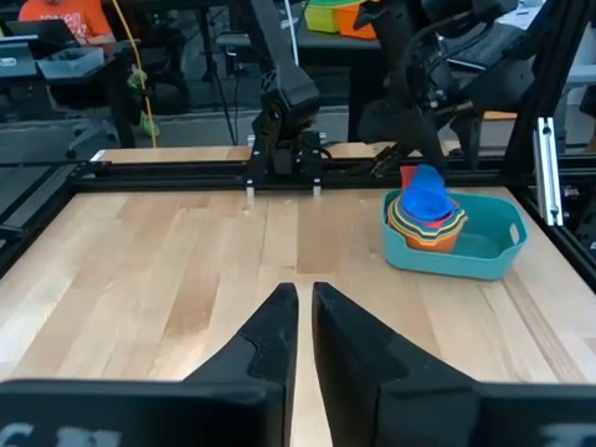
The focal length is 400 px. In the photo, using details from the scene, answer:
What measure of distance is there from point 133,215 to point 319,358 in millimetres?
578

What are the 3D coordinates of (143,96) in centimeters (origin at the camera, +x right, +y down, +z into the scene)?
(-102.7, -84.4, 258.8)

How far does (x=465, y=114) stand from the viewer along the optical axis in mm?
442

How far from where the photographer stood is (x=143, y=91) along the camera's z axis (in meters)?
2.568

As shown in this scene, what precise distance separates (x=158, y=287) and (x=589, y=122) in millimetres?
1582

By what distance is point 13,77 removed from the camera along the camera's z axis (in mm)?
1670

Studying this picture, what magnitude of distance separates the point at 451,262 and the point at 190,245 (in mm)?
329

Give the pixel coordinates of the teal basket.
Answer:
(484, 250)

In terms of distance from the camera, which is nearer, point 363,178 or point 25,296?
point 25,296

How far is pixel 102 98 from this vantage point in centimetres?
234.5

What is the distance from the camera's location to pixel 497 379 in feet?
1.233

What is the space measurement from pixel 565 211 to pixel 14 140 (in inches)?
147.01

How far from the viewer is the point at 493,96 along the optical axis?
414 millimetres

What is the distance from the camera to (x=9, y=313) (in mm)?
439

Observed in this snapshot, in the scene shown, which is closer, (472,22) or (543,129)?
(472,22)

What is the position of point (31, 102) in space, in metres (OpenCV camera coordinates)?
(-2.308, -1.051, 3.285)

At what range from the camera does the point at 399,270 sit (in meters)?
0.499

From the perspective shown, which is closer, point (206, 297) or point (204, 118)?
point (206, 297)
